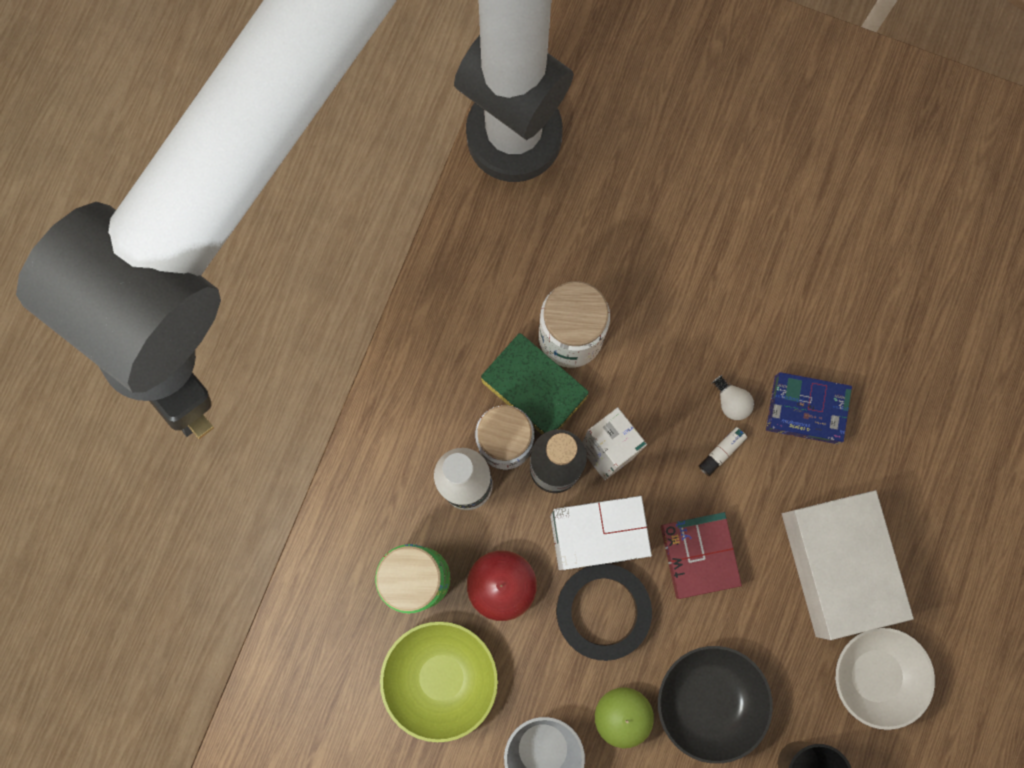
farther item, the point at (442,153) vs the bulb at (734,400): The point at (442,153).
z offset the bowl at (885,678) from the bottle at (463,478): 0.19 m.
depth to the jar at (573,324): 1.32 m.
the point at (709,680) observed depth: 1.39 m.
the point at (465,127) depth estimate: 1.50 m.
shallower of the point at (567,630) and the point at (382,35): The point at (567,630).
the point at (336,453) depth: 1.44 m.
